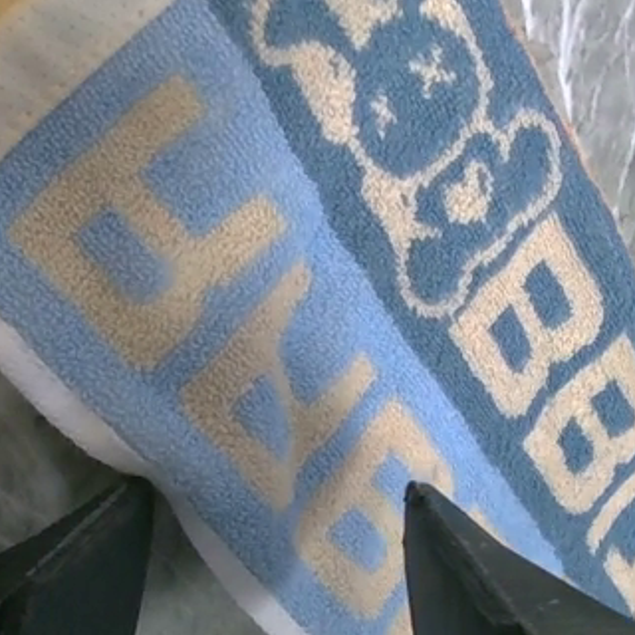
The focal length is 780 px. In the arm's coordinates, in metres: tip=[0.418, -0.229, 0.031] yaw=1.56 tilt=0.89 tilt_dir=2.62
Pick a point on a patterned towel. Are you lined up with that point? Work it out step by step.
Patterned towel: at (243, 183)
Where the gripper would land if lowered vertically: (258, 490)
Error right in the picture ≈ -0.007 m
Error up in the picture ≈ 0.058 m
Picture right, in the arm's axes = (cos(yaw), sin(yaw)) = (cos(1.56), sin(1.56)) = (0.011, 1.000)
Picture up, in the arm's axes = (-sin(yaw), cos(yaw)) = (-1.000, 0.011)
Move = error right × picture right + error up × picture up = -0.007 × (0.011, 1.000) + 0.058 × (-1.000, 0.011) = (-0.058, -0.006) m
New position = tip + move = (0.418, -0.229) + (-0.058, -0.006) = (0.360, -0.235) m
Length of the move = √((-0.058)² + (-0.006)²) = 0.058 m
Lined up (within 0.02 m)? 0.058 ≥ 0.02, so no
